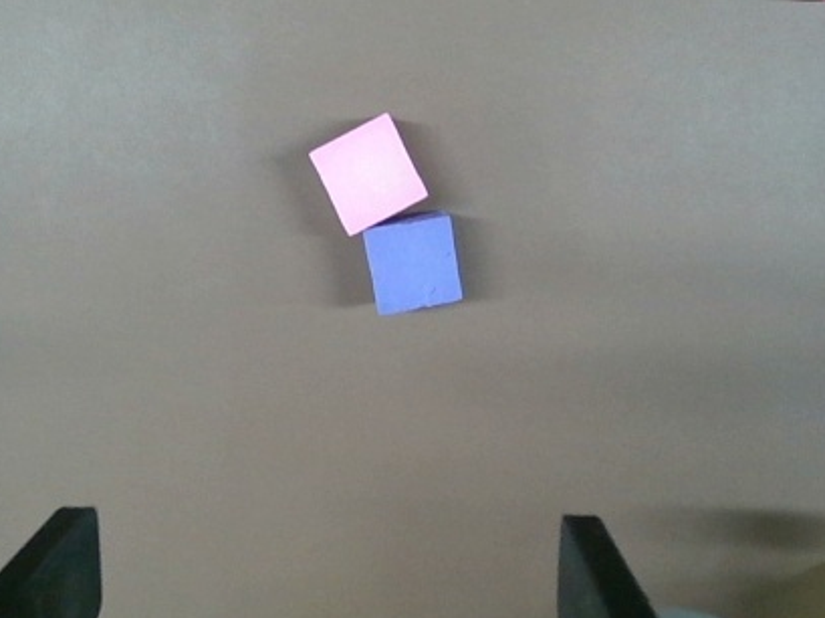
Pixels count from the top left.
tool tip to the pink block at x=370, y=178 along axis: 0.365 m
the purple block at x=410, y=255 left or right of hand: right
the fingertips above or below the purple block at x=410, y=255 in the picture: below
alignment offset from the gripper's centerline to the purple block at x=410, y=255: right by 0.031 m, up by 0.033 m
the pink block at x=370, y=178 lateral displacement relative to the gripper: right by 0.004 m
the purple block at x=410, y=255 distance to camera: 0.529 m
